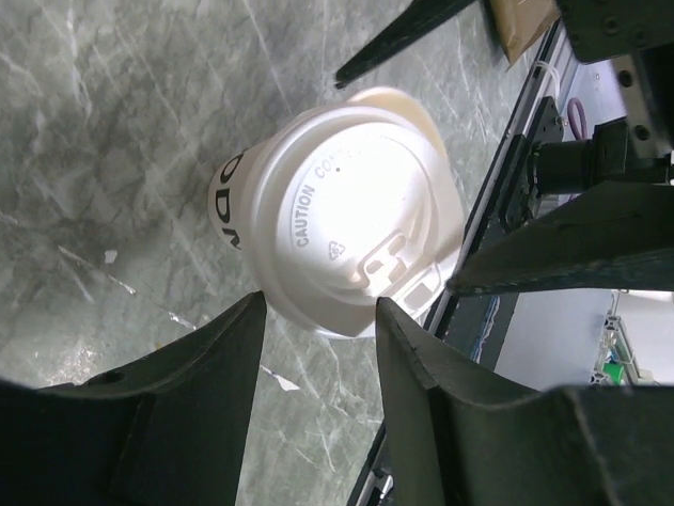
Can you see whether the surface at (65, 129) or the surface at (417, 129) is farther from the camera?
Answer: surface at (65, 129)
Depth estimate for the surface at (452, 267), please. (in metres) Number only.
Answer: 0.169
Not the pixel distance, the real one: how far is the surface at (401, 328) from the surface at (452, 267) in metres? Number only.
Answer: 0.068
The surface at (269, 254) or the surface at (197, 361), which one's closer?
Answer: surface at (197, 361)
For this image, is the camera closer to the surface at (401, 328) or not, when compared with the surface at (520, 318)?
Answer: Yes
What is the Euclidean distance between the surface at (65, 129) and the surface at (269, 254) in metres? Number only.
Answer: 0.124
